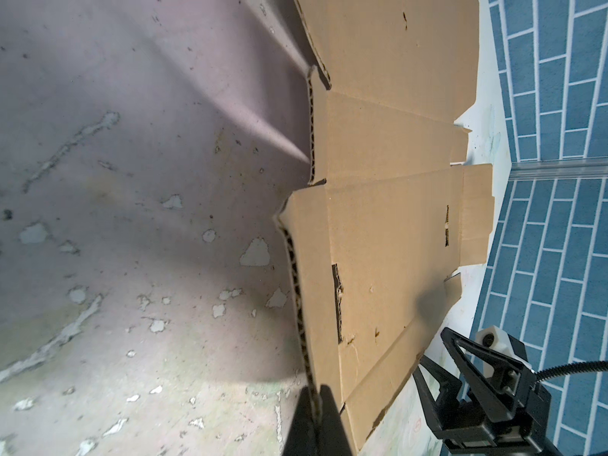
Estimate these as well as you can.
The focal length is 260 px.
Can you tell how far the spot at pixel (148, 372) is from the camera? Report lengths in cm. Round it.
12 centimetres.
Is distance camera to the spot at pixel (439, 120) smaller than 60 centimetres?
Yes.
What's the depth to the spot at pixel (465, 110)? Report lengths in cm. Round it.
35 centimetres.
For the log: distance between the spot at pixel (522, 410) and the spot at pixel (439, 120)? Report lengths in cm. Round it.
28 centimetres.
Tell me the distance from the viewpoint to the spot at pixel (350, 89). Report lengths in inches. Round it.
7 inches.
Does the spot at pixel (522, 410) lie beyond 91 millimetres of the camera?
Yes.
